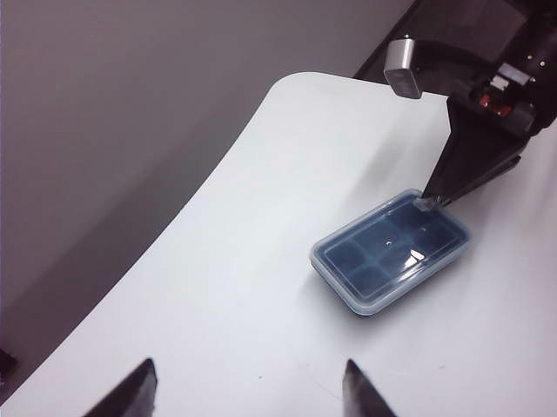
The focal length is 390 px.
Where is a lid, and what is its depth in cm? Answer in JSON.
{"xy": [374, 260], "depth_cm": 29.3}
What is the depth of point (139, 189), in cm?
77.7
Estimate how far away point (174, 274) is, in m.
0.340
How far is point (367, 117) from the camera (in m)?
0.466
